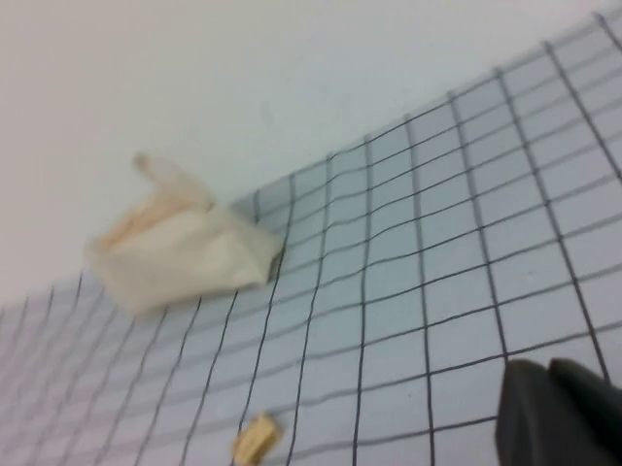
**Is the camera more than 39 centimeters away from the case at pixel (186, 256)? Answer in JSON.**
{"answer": true}

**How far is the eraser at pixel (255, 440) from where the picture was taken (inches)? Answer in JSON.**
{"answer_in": 16.4}

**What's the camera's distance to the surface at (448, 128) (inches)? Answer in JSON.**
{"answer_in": 23.1}

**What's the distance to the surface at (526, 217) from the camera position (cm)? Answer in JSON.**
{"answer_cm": 44.2}

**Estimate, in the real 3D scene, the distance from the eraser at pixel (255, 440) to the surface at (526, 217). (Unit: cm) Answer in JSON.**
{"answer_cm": 25.6}

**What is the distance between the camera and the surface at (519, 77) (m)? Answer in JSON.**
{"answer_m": 0.582}

